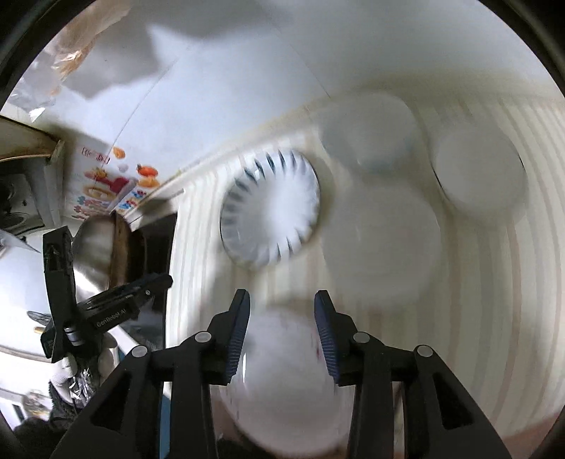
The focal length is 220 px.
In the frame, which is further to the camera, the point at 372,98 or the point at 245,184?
the point at 245,184

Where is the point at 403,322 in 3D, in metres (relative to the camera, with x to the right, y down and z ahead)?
(0.125, 0.082, 0.189)

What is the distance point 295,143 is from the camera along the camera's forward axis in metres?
0.323

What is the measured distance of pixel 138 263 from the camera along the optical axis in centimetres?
44.0

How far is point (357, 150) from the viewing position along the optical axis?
199 mm

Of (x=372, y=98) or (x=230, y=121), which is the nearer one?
(x=372, y=98)

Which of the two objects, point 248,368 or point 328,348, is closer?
point 328,348

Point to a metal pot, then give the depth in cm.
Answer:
(95,250), 35.6 cm

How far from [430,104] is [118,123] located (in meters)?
0.504

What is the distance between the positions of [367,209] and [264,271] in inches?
6.61

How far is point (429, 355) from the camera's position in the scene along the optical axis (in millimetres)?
61

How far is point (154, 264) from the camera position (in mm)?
503

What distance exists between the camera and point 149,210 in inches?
24.99

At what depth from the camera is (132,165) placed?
40.1 centimetres

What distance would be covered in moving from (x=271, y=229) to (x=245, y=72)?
22.5 centimetres

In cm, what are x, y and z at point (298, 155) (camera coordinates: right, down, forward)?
(2.5, -13.1, 31.1)

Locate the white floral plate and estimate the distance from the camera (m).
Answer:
[282,380], 0.235 m

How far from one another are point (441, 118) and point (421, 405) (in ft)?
1.032

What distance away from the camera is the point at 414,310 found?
0.609 ft
